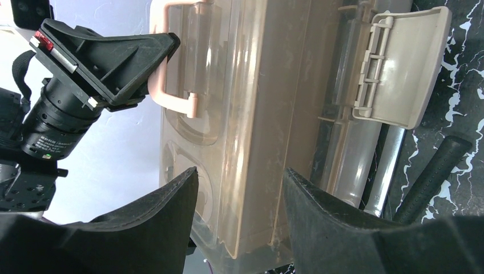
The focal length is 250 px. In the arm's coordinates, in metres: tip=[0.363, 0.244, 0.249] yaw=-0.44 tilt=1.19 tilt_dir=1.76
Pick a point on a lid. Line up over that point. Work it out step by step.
Lid: pixel (400, 65)
Spot straight below the gripper: (405, 151)
Gap right in the image ≈ 0.034 m, after correcting for the viewing angle (in raw pixels, the point is left of the landing spot)
Gap up in the image ≈ 0.077 m
Image right, in the arm's axes = (cos(yaw), sin(yaw)) = (cos(-0.44), sin(-0.44)) = (0.905, -0.426)
Image up, in the arm's axes = (-sin(yaw), cos(yaw)) = (0.426, 0.905)
Move = gap right * image right + gap up * image up = 0.034 * (0.905, -0.426) + 0.077 * (0.426, 0.905) = (0.064, 0.055) m
Target = tip + move = (0.363, 0.244) + (0.064, 0.055) = (0.427, 0.299) m
Distance to move = sqrt(0.064^2 + 0.055^2) = 0.084 m
Already lined up (within 0.02 m)? 0.084 >= 0.02, so no
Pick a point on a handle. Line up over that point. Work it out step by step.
Handle: pixel (454, 146)
Spot straight below the gripper: (405, 151)
Gap right in the image ≈ 0.048 m
Gap up in the image ≈ 0.008 m
Image right, in the arm's axes = (cos(yaw), sin(yaw)) = (cos(-0.44), sin(-0.44)) = (0.905, -0.426)
Image up, in the arm's axes = (-sin(yaw), cos(yaw)) = (0.426, 0.905)
Move = gap right * image right + gap up * image up = 0.048 * (0.905, -0.426) + 0.008 * (0.426, 0.905) = (0.047, -0.013) m
Target = tip + move = (0.363, 0.244) + (0.047, -0.013) = (0.410, 0.231) m
Distance to move = sqrt(0.047^2 + (-0.013)^2) = 0.049 m
Already lined up (within 0.02 m)? 0.049 >= 0.02, so no
